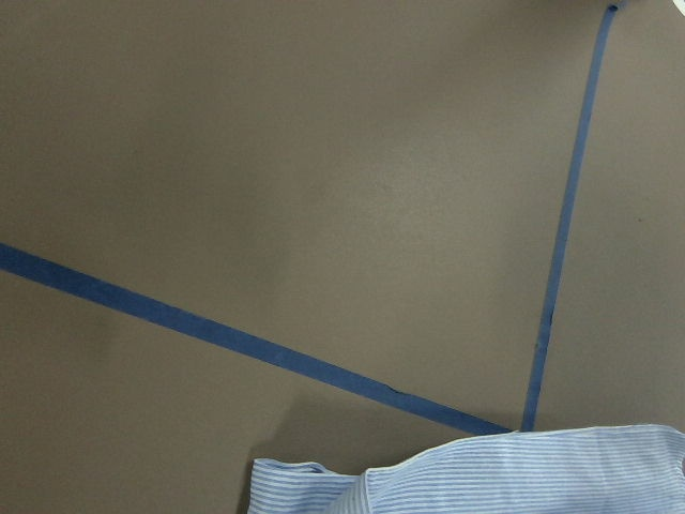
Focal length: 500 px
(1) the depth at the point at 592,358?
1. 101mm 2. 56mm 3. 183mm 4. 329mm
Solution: 4.
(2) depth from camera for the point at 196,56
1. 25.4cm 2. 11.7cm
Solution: 1.
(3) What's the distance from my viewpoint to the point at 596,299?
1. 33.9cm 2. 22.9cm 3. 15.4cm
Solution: 1.
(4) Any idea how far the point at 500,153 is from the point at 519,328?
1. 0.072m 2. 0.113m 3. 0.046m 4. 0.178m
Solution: 2.
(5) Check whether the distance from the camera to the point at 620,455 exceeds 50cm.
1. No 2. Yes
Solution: 1.
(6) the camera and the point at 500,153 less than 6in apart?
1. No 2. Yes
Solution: 1.
